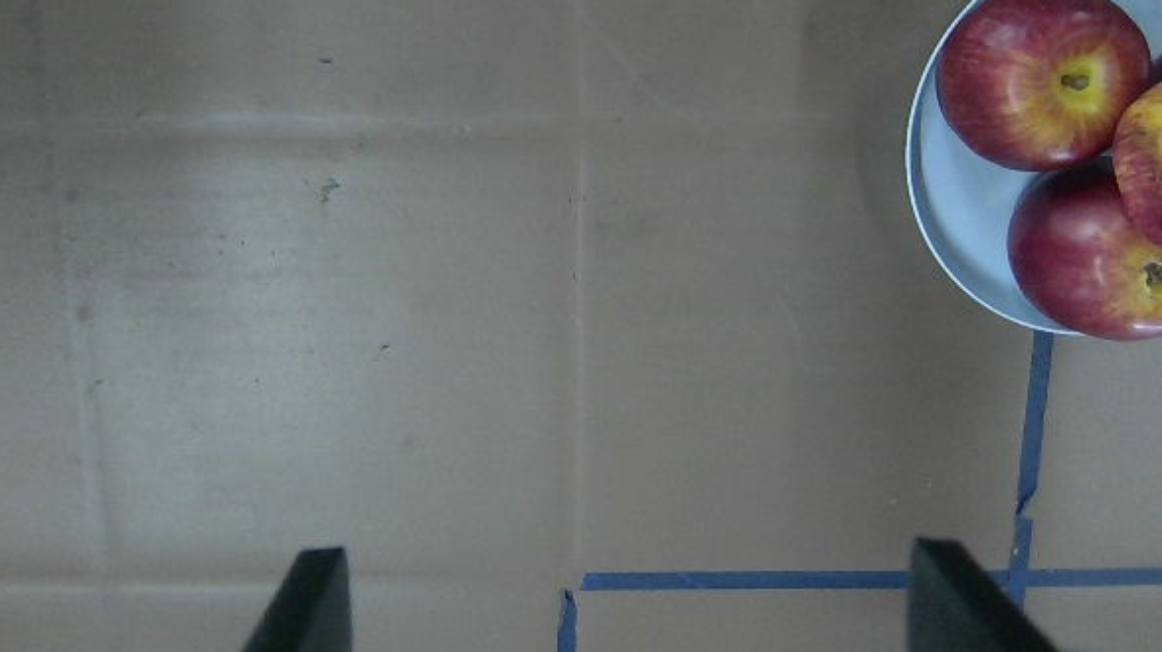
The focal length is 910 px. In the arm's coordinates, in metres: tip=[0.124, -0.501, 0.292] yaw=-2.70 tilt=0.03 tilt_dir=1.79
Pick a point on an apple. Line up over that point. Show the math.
Apple: at (1040, 68)
Where the gripper would land: (586, 279)
Gap right in the image ≈ 0.180 m
Gap up in the image ≈ 0.095 m
Image right, in the arm's axes = (cos(yaw), sin(yaw)) = (cos(-2.70), sin(-2.70)) = (-0.904, -0.427)
Image up, in the arm's axes = (-sin(yaw), cos(yaw)) = (0.427, -0.904)
Move = gap right × image right + gap up × image up = 0.180 × (-0.904, -0.427) + 0.095 × (0.427, -0.904) = (-0.122, -0.163) m
Target = tip + move = (0.124, -0.501) + (-0.122, -0.163) = (0.002, -0.664) m
Length of the move = √((-0.122)² + (-0.163)²) = 0.204 m
Lined up before the move (within 0.02 m)? 0.204 ≥ 0.02, so no
